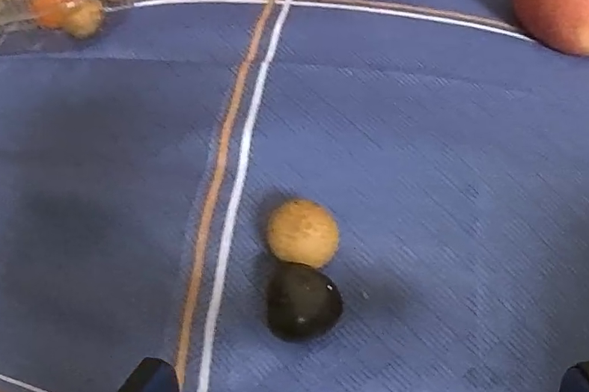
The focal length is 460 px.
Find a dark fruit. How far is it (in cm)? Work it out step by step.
Location: (304, 307)
Edges: (266, 301), (342, 301)
Apparent span = 342 - 266 = 76 px
Real span ≈ 2.6 cm
Distance = focal length · real span / apparent span = 460 · 2.6 / 76 = 15.7 cm
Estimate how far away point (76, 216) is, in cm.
17.2
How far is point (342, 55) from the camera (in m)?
0.219
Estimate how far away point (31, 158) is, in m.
0.182
